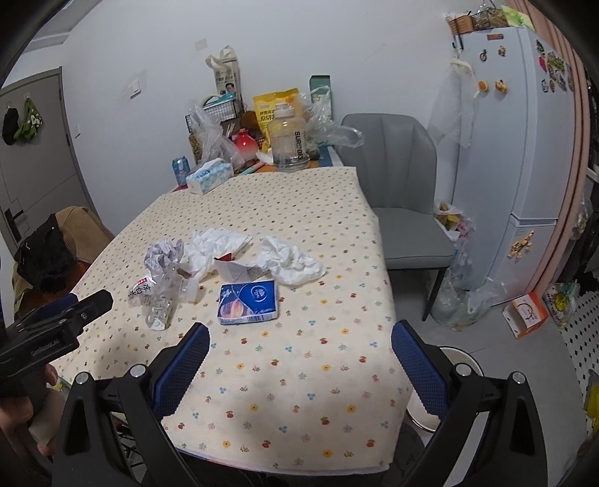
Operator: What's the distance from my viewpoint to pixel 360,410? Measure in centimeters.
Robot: 16.9
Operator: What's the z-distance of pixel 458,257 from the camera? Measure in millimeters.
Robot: 952
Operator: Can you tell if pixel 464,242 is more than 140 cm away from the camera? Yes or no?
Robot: no
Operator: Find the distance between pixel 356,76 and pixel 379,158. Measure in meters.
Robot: 0.436
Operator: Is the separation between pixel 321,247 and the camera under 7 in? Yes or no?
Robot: no
